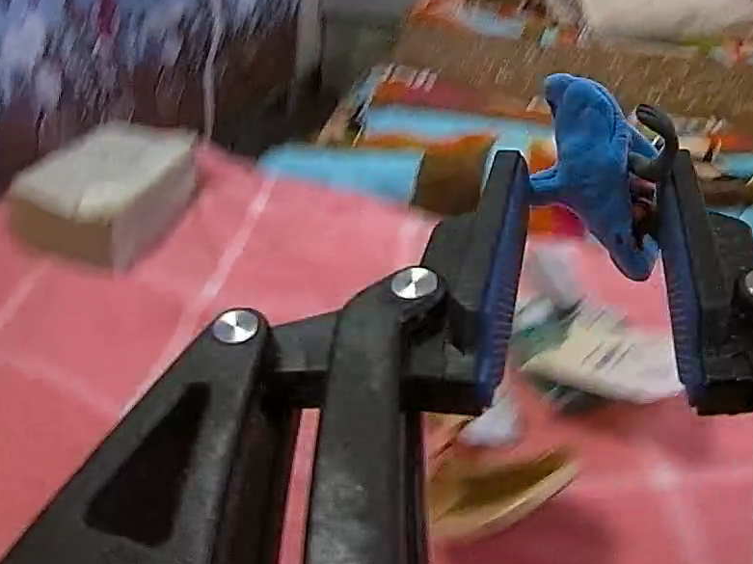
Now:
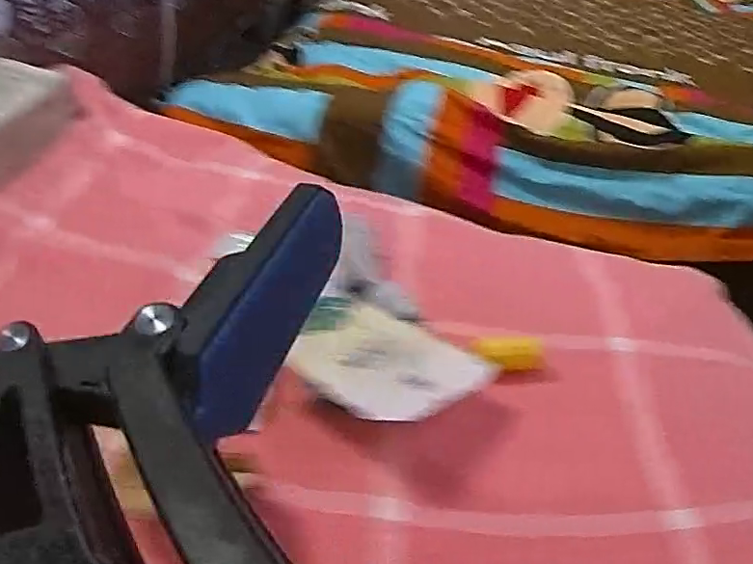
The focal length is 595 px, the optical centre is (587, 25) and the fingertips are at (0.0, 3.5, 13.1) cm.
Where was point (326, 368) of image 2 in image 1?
[580, 369]
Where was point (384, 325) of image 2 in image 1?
[600, 338]
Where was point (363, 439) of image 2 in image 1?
[618, 429]
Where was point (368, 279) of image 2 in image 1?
[570, 302]
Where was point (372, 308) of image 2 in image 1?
[583, 328]
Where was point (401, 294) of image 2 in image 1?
[603, 312]
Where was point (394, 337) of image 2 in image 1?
[616, 344]
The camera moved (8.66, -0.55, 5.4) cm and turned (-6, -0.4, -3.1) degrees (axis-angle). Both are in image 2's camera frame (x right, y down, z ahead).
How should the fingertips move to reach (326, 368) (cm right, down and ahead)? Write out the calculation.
Same point in image 1: (580, 369)
Lens distortion: too large to triangulate
Estimated depth ≈ 17.0 cm
Right of the camera ≈ -9.3 cm
Down from the camera ≈ 12.2 cm
From the fingertips = (right, down, depth) − fingertips = (-9.3, 12.2, 17.0) − (0.0, 3.5, 13.1) = (-9.3, 8.7, 3.9) cm
Would the fingertips close on that exact spot? no
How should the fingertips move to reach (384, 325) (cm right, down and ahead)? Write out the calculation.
Same point in image 1: (600, 338)
Lens distortion: too large to triangulate
Estimated depth ≈ 21.1 cm
Right of the camera ≈ -8.4 cm
Down from the camera ≈ 12.3 cm
From the fingertips = (right, down, depth) − fingertips = (-8.4, 12.3, 21.1) − (0.0, 3.5, 13.1) = (-8.4, 8.8, 8.0) cm
Would the fingertips close on that exact spot? no
